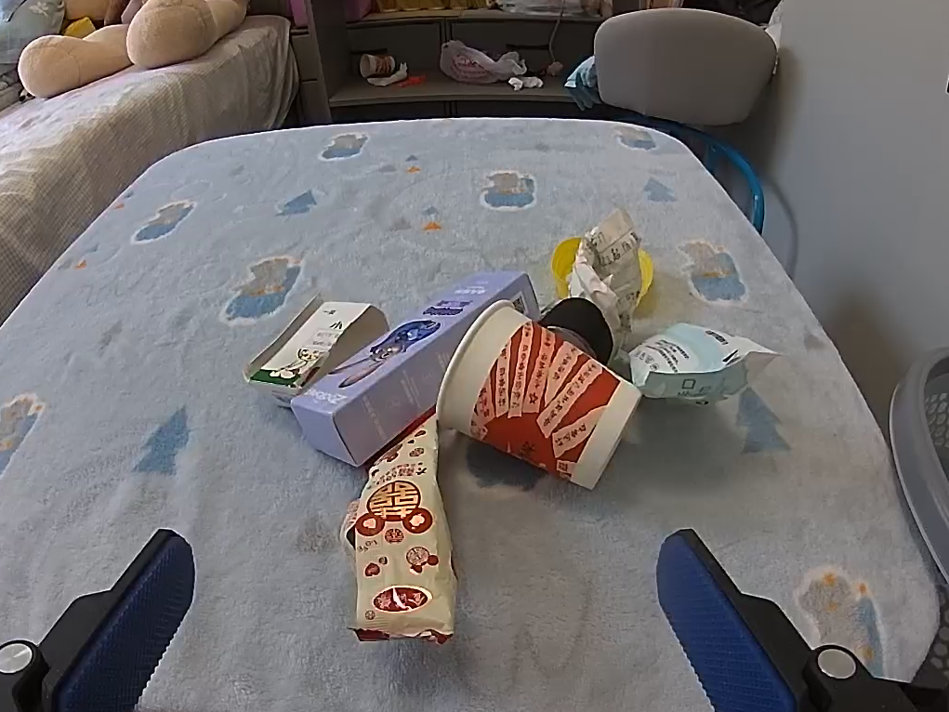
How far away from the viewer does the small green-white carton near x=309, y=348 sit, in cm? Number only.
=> 31.5
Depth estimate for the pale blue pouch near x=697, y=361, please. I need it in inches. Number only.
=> 9.4
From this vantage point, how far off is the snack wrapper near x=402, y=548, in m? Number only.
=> 0.206
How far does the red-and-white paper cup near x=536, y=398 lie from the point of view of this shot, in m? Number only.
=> 0.244
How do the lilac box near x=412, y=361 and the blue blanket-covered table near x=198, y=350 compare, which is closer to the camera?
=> lilac box
